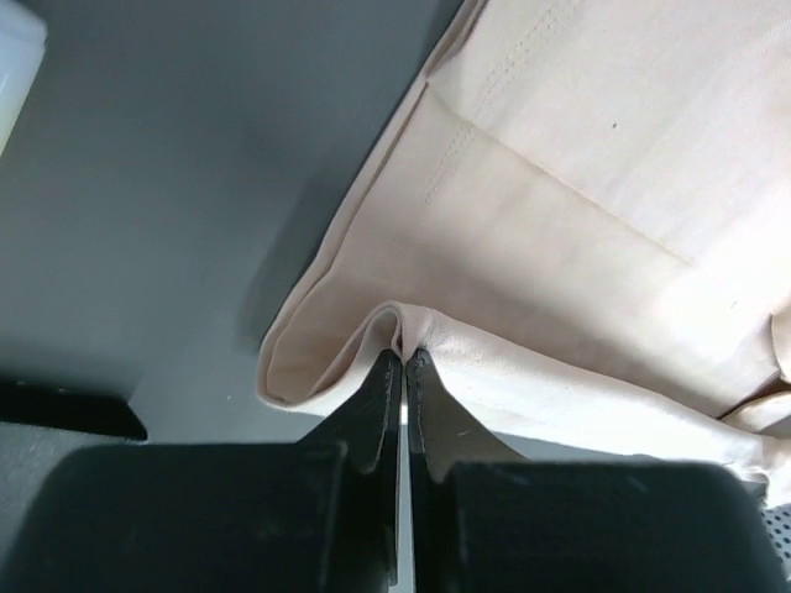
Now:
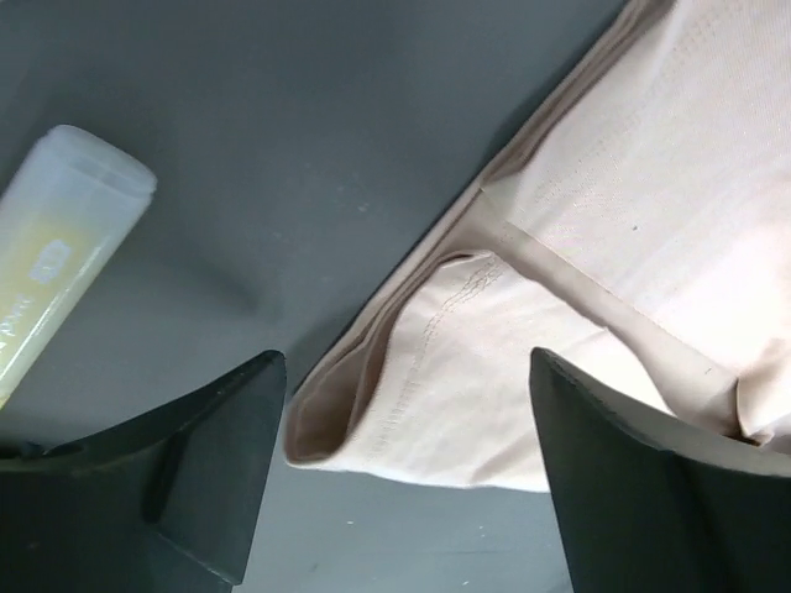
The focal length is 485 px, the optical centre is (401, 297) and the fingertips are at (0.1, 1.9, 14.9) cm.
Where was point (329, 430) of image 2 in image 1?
[310, 365]
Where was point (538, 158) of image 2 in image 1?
[479, 33]
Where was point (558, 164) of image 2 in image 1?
[506, 42]
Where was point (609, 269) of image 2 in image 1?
[594, 177]
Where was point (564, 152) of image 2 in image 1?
[509, 26]
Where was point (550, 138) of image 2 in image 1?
[489, 8]
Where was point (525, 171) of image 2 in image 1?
[470, 50]
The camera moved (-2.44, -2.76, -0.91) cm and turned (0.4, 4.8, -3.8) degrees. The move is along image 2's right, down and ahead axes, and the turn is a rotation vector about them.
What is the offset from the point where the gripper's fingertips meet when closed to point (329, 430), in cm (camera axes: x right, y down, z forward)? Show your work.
Same point in image 1: (310, 365)
Lens distortion: small
Without the rotation = (310, 365) rotated by (-0.4, -4.8, 3.8) degrees = (263, 362)
Parallax in y = 362 - 430 = -68 px
Pixels from centre = 362 - 297 = 65 px
Depth = (focal length * move down - pixels from centre * move ahead) / parallax = (485 * (-2.76) - 65 * (-0.91)) / (-68) = (-1338.6 - (-59.15)) / (-68) = -1279.45 / (-68) = 18.8 cm
Right of the camera = (x - centre x) * depth / focal length = (329 - 401) * 18.8 / 485 = -2.8 cm
Down from the camera = (y - centre y) * depth / focal length = (430 - 297) * 18.8 / 485 = 5.2 cm
Offset = (right, down, depth) - fingertips = (-2.8, 5.2, 18.8) - (0.1, 1.9, 14.9) = (-2.9, 3.3, 3.9) cm
Between the fingers? no
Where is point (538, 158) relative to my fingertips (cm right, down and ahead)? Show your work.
Same point in image 1: (479, 33)
Lens distortion: small
Without the rotation = (479, 33) rotated by (-0.4, -4.8, 3.8) degrees = (454, 45)
Parallax in y = 45 - 158 = -113 px
Pixels from centre = 45 - 297 = -252 px
Depth = (focal length * move down - pixels from centre * move ahead) / parallax = (485 * (-2.76) - (-252) * (-0.91)) / (-113) = (-1338.6 - 229.32) / (-113) = -1567.92 / (-113) = 13.9 cm
Right of the camera = (x - centre x) * depth / focal length = (538 - 401) * 13.9 / 485 = 3.9 cm
Down from the camera = (y - centre y) * depth / focal length = (158 - 297) * 13.9 / 485 = -4.0 cm
Offset = (right, down, depth) - fingertips = (3.9, -4.0, 13.9) - (0.1, 1.9, 14.9) = (3.8, -5.9, -1.0) cm
Between the fingers? no
